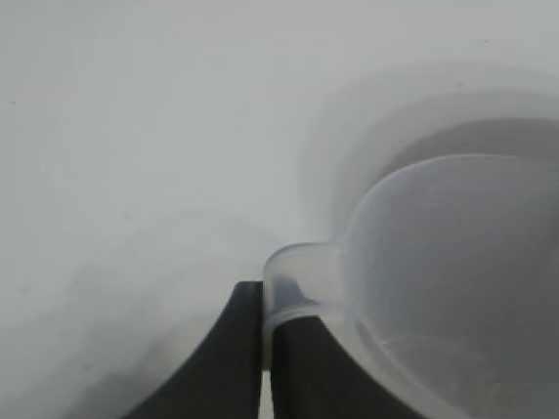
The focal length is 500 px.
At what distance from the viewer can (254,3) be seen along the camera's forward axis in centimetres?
34.7

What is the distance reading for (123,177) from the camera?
0.232 meters

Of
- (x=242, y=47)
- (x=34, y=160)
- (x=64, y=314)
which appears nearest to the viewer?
(x=64, y=314)

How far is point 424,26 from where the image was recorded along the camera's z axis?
0.340 metres

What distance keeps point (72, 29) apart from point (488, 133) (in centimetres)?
25.1

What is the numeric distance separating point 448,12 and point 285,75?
14.3 cm

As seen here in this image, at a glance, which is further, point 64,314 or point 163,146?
point 163,146

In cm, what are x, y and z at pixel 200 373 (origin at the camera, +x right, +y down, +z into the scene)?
(-1.2, 2.6, 8.0)

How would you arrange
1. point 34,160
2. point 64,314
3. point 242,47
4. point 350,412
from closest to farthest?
point 350,412 < point 64,314 < point 34,160 < point 242,47

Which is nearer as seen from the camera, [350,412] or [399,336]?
[350,412]

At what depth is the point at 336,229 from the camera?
21.9 cm

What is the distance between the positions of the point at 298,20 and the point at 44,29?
0.160m

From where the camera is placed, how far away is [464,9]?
359 millimetres

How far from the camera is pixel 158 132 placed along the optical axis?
0.254 m

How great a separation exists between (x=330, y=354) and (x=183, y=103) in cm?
21.0

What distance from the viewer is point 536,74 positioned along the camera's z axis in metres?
0.305

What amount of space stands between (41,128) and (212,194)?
0.096 m

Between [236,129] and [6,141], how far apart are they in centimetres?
11.1

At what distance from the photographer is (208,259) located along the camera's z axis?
205 millimetres

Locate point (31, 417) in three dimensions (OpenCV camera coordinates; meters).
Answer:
(-0.079, 0.066, 0.162)

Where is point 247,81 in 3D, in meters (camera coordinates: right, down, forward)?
(-0.018, -0.073, 0.287)

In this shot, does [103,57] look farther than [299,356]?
Yes

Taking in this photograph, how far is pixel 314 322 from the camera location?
0.098 metres
